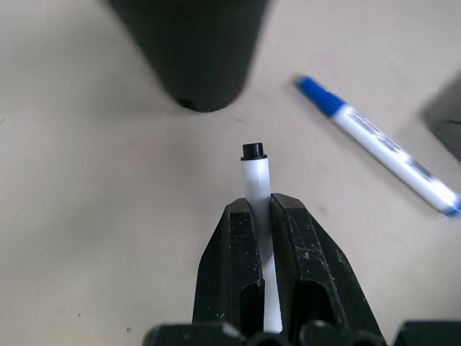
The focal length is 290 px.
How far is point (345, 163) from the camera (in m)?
0.160
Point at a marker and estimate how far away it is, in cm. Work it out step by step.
Location: (338, 111)
Edges: (373, 155), (387, 137)
Apparent size = sqrt((387 - 373)**2 + (155 - 137)**2) = 23 px
True size ~ 1.2 cm
Depth = focal length * true size / apparent size = 290 * 1.2 / 23 = 15.1 cm
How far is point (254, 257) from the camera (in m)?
0.066
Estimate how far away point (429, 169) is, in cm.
16.3
